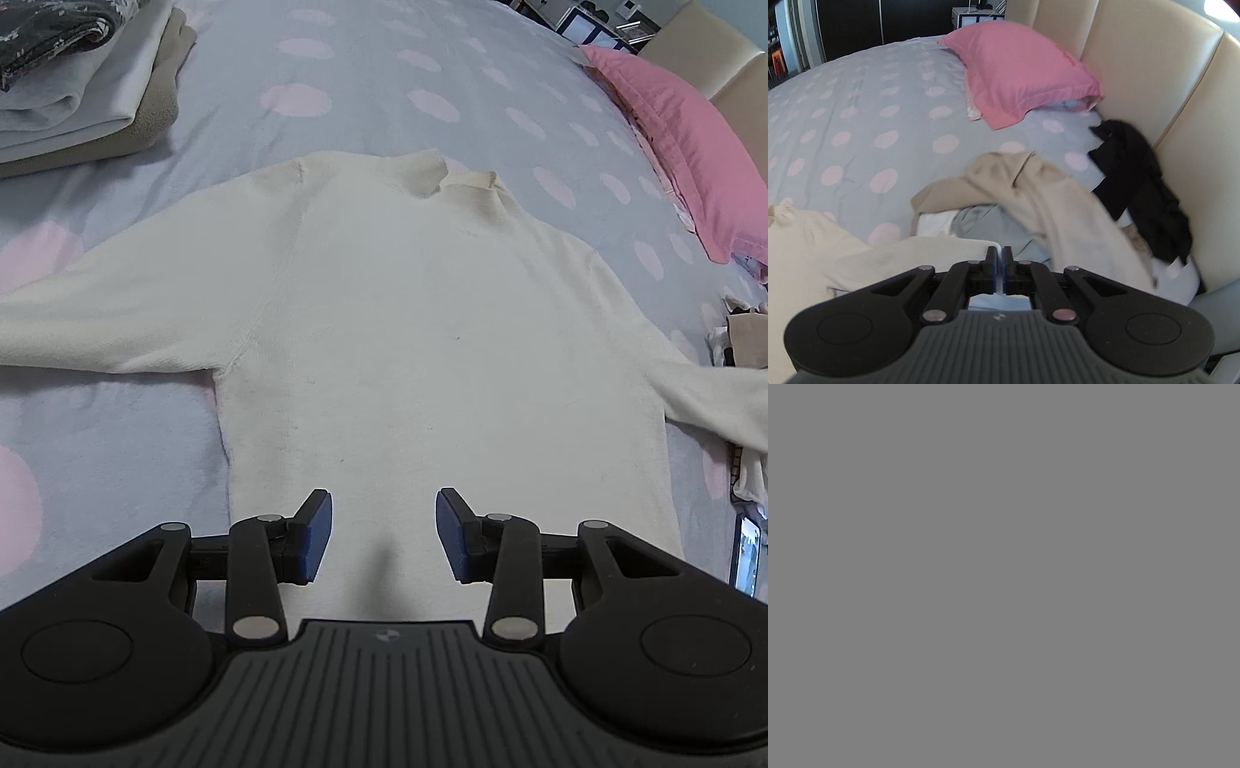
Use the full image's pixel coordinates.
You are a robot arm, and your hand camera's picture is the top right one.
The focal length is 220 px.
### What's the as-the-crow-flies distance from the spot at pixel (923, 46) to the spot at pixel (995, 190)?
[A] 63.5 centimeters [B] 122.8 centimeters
B

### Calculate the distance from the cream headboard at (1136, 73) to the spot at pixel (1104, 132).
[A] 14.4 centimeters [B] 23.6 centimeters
B

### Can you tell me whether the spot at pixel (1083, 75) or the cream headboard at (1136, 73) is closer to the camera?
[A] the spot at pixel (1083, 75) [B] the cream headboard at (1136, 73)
B

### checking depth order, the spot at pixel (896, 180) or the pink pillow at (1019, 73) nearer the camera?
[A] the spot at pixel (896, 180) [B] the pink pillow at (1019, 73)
A

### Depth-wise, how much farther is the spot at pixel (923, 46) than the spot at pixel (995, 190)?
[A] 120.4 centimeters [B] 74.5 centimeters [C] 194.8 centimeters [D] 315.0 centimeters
B

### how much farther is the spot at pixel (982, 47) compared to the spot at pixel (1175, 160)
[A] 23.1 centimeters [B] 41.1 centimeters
A

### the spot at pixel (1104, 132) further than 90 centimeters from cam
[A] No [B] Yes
A

